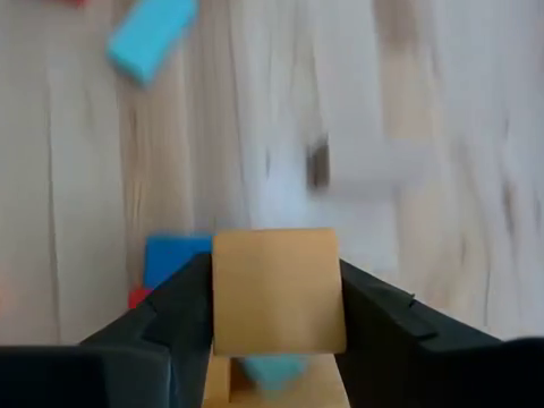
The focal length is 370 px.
**Question:** If this photo were flipped top-to-bottom, on which side would the light blue block @ column 150, row 32 appear, right or left?
[A] right
[B] left
**Answer:** [B]

**Question:** Advising a photographer using on-camera flash on two matching objects: which risks being overexposed, the light blue block @ column 150, row 32 or the small pale wooden cube @ column 275, row 265?
[A] the small pale wooden cube
[B] the light blue block
**Answer:** [A]

**Question:** To push the light blue block @ column 150, row 32 off the farther of the photo's left and right edges, which side of it do I poke, left or right?
[A] right
[B] left
**Answer:** [B]

